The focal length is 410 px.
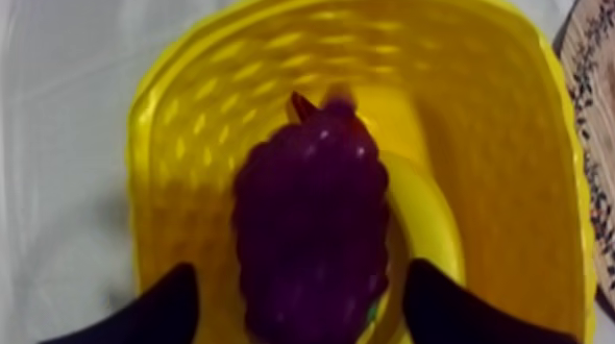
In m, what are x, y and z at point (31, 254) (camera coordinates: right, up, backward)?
(-0.265, -0.080, -0.316)

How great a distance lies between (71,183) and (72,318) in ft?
0.403

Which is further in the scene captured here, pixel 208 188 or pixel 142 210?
pixel 208 188

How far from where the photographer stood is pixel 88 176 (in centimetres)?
31.0

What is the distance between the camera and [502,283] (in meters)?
0.205

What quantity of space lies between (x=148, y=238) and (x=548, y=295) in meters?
0.195

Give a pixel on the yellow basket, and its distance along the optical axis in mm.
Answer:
(204, 100), 215 mm

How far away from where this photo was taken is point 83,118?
12.48 inches

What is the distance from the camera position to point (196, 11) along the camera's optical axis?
0.303 meters

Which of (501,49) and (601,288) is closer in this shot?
(501,49)

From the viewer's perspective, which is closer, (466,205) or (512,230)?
(512,230)

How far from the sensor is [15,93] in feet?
1.114

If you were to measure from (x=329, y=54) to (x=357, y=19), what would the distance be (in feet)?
0.115

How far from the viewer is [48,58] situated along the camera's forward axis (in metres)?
0.334

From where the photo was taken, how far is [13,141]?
33.4 cm

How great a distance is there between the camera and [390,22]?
0.199 m

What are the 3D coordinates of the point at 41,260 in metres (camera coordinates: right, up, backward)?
(-0.250, -0.083, -0.313)

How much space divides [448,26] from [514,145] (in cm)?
6.9
